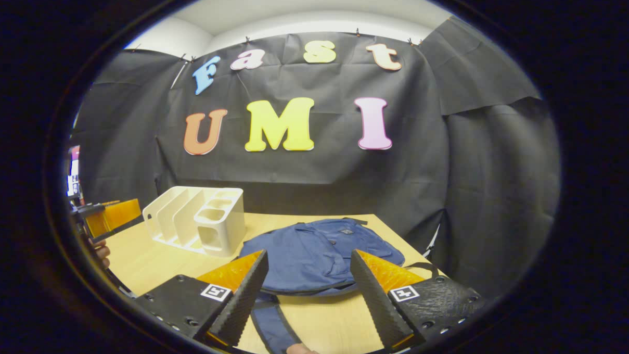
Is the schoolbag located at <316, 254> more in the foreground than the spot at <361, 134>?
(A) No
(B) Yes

(B) Yes

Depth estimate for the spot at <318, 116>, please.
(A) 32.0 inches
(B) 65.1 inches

(A) 32.0 inches

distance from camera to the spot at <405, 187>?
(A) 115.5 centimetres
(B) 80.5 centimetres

(B) 80.5 centimetres

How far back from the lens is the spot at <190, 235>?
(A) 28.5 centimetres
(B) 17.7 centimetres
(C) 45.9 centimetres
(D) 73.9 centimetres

(C) 45.9 centimetres

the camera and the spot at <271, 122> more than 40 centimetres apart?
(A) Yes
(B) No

(A) Yes

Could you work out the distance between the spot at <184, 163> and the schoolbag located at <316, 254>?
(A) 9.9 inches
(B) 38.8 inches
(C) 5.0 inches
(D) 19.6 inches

(B) 38.8 inches

